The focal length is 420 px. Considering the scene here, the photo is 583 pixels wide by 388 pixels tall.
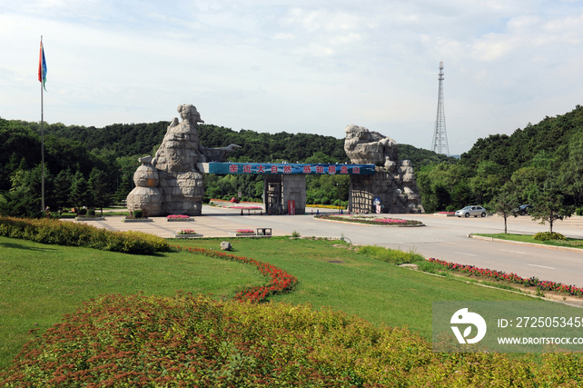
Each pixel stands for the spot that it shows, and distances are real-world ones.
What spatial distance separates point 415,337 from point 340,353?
164 cm

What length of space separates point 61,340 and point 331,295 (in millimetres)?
6368

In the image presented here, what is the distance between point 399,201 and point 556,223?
1636 centimetres

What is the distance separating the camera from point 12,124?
2702 inches

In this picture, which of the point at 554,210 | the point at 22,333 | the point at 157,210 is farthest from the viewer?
the point at 157,210

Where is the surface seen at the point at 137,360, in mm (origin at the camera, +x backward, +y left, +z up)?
(-4701, 1734, -1872)

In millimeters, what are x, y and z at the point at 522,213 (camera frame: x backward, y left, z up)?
(-46046, -25340, -2098)

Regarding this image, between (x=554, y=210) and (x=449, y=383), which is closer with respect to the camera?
(x=449, y=383)

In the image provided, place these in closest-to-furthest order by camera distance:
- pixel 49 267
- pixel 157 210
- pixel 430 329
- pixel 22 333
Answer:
pixel 22 333
pixel 430 329
pixel 49 267
pixel 157 210

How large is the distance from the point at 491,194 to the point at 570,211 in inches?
1303

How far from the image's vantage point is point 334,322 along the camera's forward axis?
279 inches

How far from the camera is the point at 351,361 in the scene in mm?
5230

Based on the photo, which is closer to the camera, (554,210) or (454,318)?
(454,318)

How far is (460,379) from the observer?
4.71 meters

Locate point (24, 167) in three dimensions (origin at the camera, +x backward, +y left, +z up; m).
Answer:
(-57.60, 36.86, 3.63)

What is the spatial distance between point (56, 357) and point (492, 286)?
12167 mm

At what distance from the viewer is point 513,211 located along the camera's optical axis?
28931 millimetres

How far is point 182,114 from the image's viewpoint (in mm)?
43949

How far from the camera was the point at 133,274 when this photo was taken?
11.3 m

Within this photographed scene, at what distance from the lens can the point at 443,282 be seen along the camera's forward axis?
13449 mm

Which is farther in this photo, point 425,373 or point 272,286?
point 272,286

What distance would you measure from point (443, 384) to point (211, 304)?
13.9 feet

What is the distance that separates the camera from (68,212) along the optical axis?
49484mm
